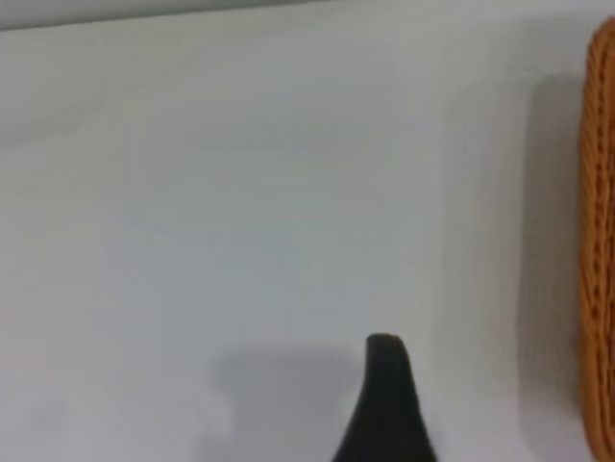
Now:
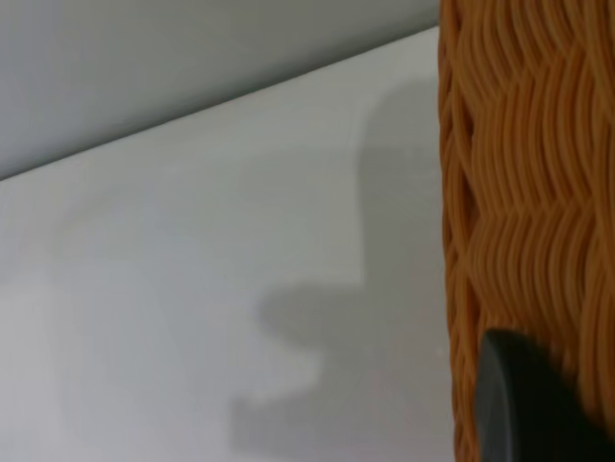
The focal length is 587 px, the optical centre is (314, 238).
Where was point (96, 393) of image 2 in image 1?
[243, 160]
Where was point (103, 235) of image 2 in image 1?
[266, 61]
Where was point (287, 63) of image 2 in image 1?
out of view
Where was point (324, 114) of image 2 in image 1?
[436, 16]
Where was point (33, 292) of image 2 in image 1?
[211, 87]
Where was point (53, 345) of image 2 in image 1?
[219, 123]
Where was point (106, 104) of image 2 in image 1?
out of view
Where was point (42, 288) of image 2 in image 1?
[218, 86]
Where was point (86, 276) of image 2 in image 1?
[249, 85]
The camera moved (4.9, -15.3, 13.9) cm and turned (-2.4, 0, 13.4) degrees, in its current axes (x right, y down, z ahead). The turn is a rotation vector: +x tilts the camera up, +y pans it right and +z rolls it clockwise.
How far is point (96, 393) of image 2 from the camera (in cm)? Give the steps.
Match in image 1: (243, 160)
Lens distortion: small
Corrected for the turn = (243, 160) rotated by (2.4, 0, -13.4) degrees = (223, 154)
Shift in y = 154 − 393 = -239 px
Pixels from centre = 154 − 238 = -84 px
Depth = (focal length × move down − pixels from centre × move ahead) ÷ shift = (587 × (-15.3) − (-84) × 13.9) ÷ (-239) = (-8981.1 − (-1167.6)) ÷ (-239) = -7813.5 ÷ (-239) = 32.7 cm
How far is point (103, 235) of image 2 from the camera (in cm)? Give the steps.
Match in image 1: (266, 61)
Lens distortion: small
Corrected for the turn = (266, 61) rotated by (2.4, 0, -13.4) degrees = (222, 50)
Shift in y = 50 − 235 = -185 px
Pixels from centre = 50 − 238 = -188 px
Depth = (focal length × move down − pixels from centre × move ahead) ÷ shift = (587 × (-15.3) − (-188) × 13.9) ÷ (-185) = (-8981.1 − (-2613.2)) ÷ (-185) = -6367.9 ÷ (-185) = 34.4 cm
